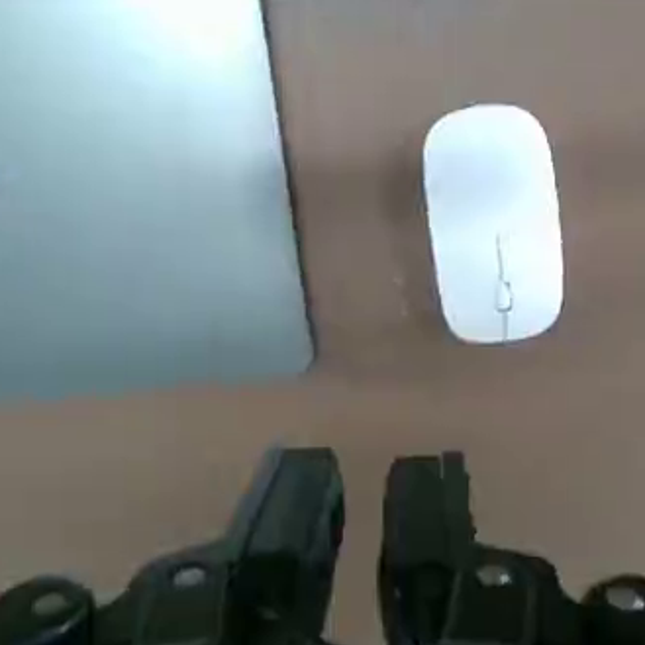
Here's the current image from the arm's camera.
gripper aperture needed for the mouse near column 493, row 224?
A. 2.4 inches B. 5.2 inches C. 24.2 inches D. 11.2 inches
A
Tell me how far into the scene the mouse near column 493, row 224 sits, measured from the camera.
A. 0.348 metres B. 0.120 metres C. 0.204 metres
A
